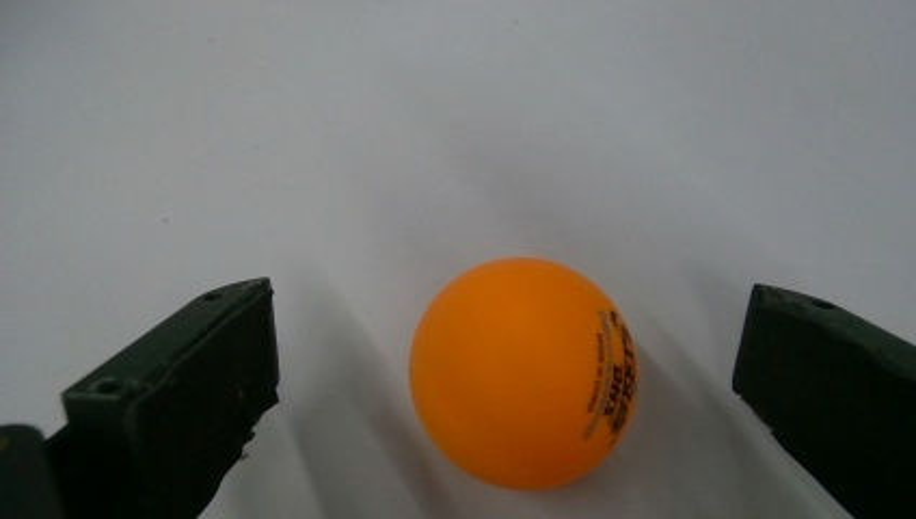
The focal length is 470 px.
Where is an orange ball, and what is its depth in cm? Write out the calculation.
Position in the image: (523, 353)
Edges: (523, 258), (523, 487)
Size in the image = 487 - 258 = 229 px
Real size ~ 3.7 cm
Depth = focal length * real size / size in the image = 470 * 3.7 / 229 = 7.6 cm
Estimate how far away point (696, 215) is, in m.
0.12
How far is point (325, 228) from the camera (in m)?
0.12
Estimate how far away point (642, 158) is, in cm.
13.1
